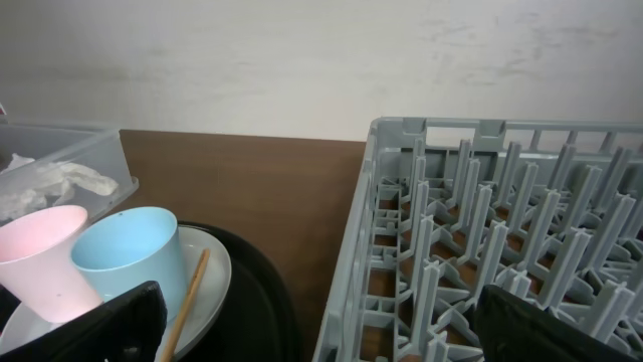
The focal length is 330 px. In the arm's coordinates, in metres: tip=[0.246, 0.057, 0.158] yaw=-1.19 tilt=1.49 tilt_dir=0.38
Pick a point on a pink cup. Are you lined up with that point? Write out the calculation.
Pink cup: at (41, 277)
Where the gripper would land if lowered straight down: below the picture
Error right in the picture ≈ -0.219 m
Error up in the picture ≈ 0.115 m
Picture right, in the arm's axes = (cos(yaw), sin(yaw)) = (cos(-1.19), sin(-1.19)) = (0.372, -0.928)
Picture up, in the arm's axes = (-sin(yaw), cos(yaw)) = (0.928, 0.372)
Move = error right * picture right + error up * picture up = -0.219 * (0.372, -0.928) + 0.115 * (0.928, 0.372) = (0.025, 0.246) m
New position = tip + move = (0.246, 0.057) + (0.025, 0.246) = (0.271, 0.303) m
Length of the move = sqrt(0.025^2 + 0.246^2) = 0.247 m
Lined up (within 0.02 m)? 0.247 >= 0.02, so no
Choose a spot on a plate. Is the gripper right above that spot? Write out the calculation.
Plate: at (25, 327)
Where the gripper would land if lowered straight down: below the picture
Error right in the picture ≈ -0.256 m
Error up in the picture ≈ 0.112 m
Picture right, in the arm's axes = (cos(yaw), sin(yaw)) = (cos(-1.19), sin(-1.19)) = (0.372, -0.928)
Picture up, in the arm's axes = (-sin(yaw), cos(yaw)) = (0.928, 0.372)
Move = error right * picture right + error up * picture up = -0.256 * (0.372, -0.928) + 0.112 * (0.928, 0.372) = (0.009, 0.279) m
New position = tip + move = (0.246, 0.057) + (0.009, 0.279) = (0.255, 0.336) m
Length of the move = sqrt(0.009^2 + 0.279^2) = 0.279 m
Lined up (within 0.02 m)? 0.279 >= 0.02, so no
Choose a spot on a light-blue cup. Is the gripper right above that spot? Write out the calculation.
Light-blue cup: at (126, 251)
Where the gripper would land if lowered straight down: below the picture
Error right in the picture ≈ -0.172 m
Error up in the picture ≈ 0.148 m
Picture right, in the arm's axes = (cos(yaw), sin(yaw)) = (cos(-1.19), sin(-1.19)) = (0.372, -0.928)
Picture up, in the arm's axes = (-sin(yaw), cos(yaw)) = (0.928, 0.372)
Move = error right * picture right + error up * picture up = -0.172 * (0.372, -0.928) + 0.148 * (0.928, 0.372) = (0.073, 0.215) m
New position = tip + move = (0.246, 0.057) + (0.073, 0.215) = (0.319, 0.272) m
Length of the move = sqrt(0.073^2 + 0.215^2) = 0.227 m
Lined up (within 0.02 m)? 0.227 >= 0.02, so no
